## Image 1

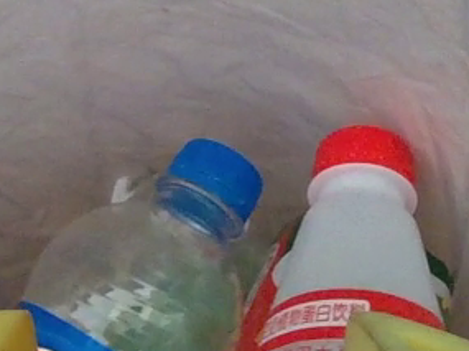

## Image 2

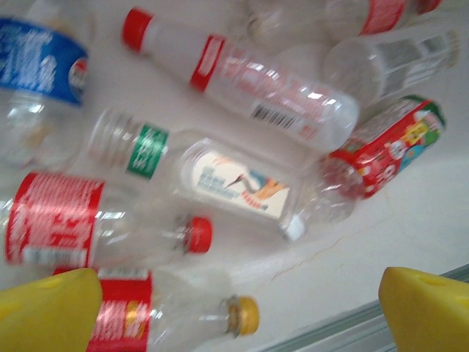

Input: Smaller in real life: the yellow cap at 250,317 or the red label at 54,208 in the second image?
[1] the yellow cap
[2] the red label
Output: 1
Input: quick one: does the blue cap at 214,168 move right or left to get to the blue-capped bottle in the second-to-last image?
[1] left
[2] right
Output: 1
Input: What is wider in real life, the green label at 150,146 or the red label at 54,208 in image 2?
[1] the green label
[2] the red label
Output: 2
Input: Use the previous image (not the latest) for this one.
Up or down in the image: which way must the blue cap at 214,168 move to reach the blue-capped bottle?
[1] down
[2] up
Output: 1
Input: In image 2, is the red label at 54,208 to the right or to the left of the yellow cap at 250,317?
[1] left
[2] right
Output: 1
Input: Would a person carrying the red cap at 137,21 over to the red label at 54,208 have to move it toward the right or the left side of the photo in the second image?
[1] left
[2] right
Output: 1
